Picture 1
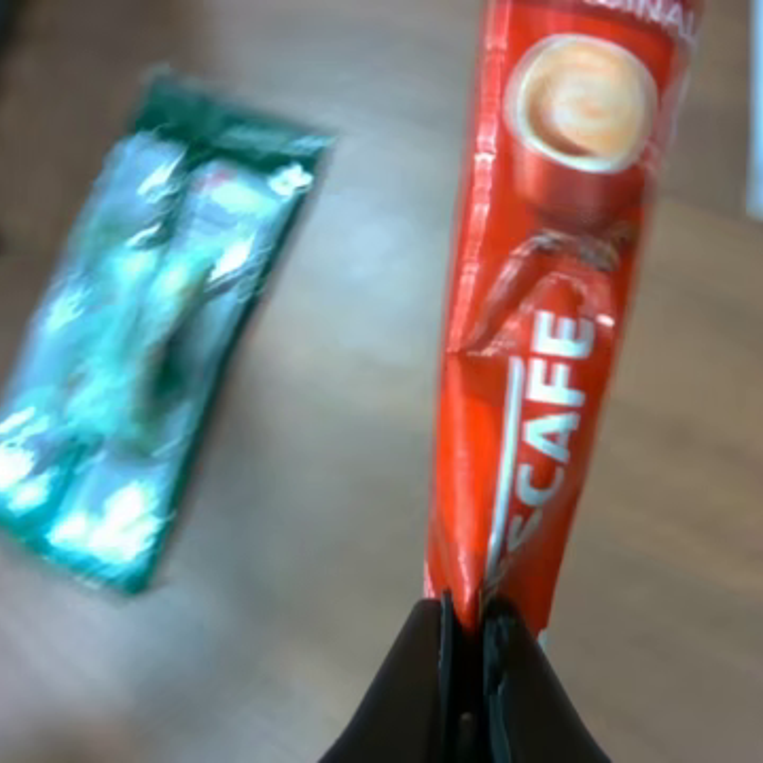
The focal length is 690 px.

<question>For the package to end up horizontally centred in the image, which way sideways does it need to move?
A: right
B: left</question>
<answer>A</answer>
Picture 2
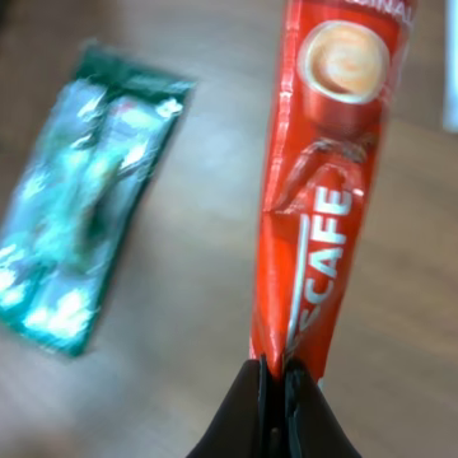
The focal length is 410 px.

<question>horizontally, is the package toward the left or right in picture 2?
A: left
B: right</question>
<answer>A</answer>
